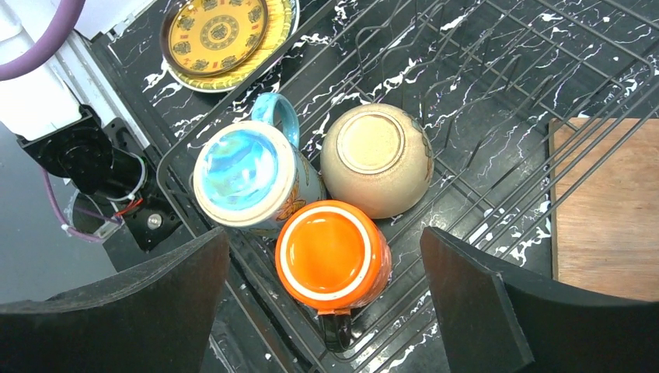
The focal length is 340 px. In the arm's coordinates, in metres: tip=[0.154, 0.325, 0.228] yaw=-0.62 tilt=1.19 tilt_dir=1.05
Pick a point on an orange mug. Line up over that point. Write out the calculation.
Orange mug: at (332, 254)
Spot straight below the gripper: (359, 256)
Error right in the picture ~ -0.020 m
Error up in the picture ~ 0.003 m
Picture right, in the arm's axes = (cos(yaw), sin(yaw)) = (cos(-0.62), sin(-0.62)) = (0.814, -0.581)
Picture up, in the arm's axes = (-sin(yaw), cos(yaw)) = (0.581, 0.814)
Move = error right * picture right + error up * picture up = -0.020 * (0.814, -0.581) + 0.003 * (0.581, 0.814) = (-0.015, 0.014) m
New position = tip + move = (0.154, 0.325) + (-0.015, 0.014) = (0.139, 0.339) m
Distance to move = sqrt((-0.015)**2 + 0.014**2) = 0.021 m
Lined up already (within 0.02 m)? 0.021 >= 0.02, so no
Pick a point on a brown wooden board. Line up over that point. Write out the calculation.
Brown wooden board: at (604, 221)
Spot straight below the gripper: (359, 256)
Error right in the picture ~ 0.209 m
Error up in the picture ~ 0.034 m
Picture right, in the arm's axes = (cos(yaw), sin(yaw)) = (cos(-0.62), sin(-0.62)) = (0.814, -0.581)
Picture up, in the arm's axes = (-sin(yaw), cos(yaw)) = (0.581, 0.814)
Move = error right * picture right + error up * picture up = 0.209 * (0.814, -0.581) + 0.034 * (0.581, 0.814) = (0.190, -0.094) m
New position = tip + move = (0.154, 0.325) + (0.190, -0.094) = (0.344, 0.231) m
Distance to move = sqrt(0.190**2 + (-0.094)**2) = 0.212 m
Lined up already (within 0.02 m)? 0.212 >= 0.02, so no
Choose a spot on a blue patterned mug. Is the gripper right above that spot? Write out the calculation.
Blue patterned mug: at (257, 182)
Spot straight below the gripper: (359, 256)
Error right in the picture ~ -0.069 m
Error up in the picture ~ 0.053 m
Picture right, in the arm's axes = (cos(yaw), sin(yaw)) = (cos(-0.62), sin(-0.62)) = (0.814, -0.581)
Picture up, in the arm's axes = (-sin(yaw), cos(yaw)) = (0.581, 0.814)
Move = error right * picture right + error up * picture up = -0.069 * (0.814, -0.581) + 0.053 * (0.581, 0.814) = (-0.025, 0.083) m
New position = tip + move = (0.154, 0.325) + (-0.025, 0.083) = (0.129, 0.408) m
Distance to move = sqrt((-0.025)**2 + 0.083**2) = 0.087 m
Lined up (within 0.02 m)? 0.087 >= 0.02, so no
